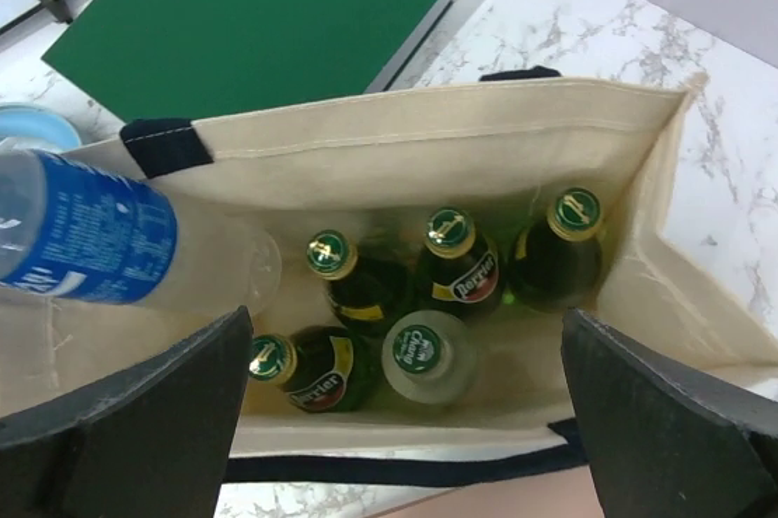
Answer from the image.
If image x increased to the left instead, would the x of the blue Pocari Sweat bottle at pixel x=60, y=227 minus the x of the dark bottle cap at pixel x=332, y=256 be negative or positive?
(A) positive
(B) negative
(A) positive
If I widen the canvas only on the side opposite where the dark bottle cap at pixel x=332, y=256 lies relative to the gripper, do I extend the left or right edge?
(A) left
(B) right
(B) right
